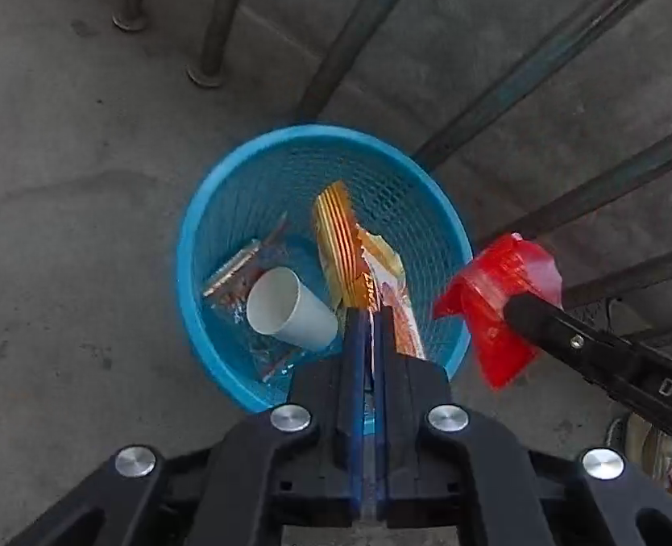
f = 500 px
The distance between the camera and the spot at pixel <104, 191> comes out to 54.6 cm.
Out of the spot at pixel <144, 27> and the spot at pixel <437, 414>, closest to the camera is the spot at pixel <437, 414>.
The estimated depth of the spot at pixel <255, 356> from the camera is 53.5 cm.
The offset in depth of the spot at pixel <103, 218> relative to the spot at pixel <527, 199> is -18.3 cm.
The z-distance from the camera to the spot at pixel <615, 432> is 73.2 cm.
